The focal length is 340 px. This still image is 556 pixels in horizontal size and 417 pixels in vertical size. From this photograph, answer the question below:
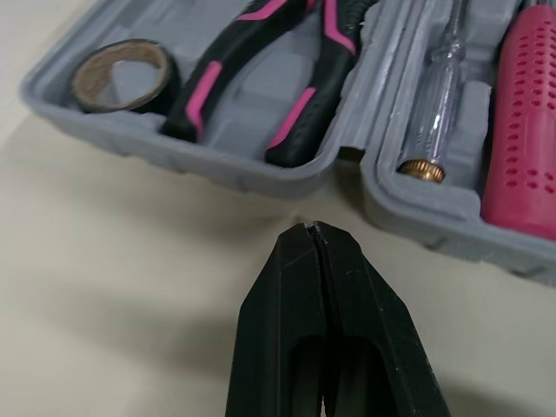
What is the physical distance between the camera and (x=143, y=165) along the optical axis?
125 mm

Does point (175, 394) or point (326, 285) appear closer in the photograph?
point (326, 285)

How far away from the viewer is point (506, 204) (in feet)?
0.304

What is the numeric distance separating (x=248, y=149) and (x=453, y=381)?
0.089 m

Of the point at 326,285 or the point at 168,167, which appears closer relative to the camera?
the point at 326,285

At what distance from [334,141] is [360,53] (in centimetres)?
4.5

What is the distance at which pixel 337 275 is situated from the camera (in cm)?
6.7

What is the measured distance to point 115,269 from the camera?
0.358ft

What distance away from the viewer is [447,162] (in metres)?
0.108

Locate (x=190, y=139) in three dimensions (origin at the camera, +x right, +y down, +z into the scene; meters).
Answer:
(-0.031, -0.024, 0.119)

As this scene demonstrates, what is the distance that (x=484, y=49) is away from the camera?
0.128m

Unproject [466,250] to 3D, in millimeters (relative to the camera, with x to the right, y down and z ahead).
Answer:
(54, 12, 98)

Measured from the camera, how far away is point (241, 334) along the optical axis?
0.197 feet

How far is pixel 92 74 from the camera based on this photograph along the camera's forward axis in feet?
0.456

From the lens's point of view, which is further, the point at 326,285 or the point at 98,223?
the point at 98,223

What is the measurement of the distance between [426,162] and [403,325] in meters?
0.061

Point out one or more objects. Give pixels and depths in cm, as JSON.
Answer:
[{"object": "screwdriver", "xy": [440, 103], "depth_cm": 11.6}]

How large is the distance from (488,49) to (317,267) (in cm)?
11.7
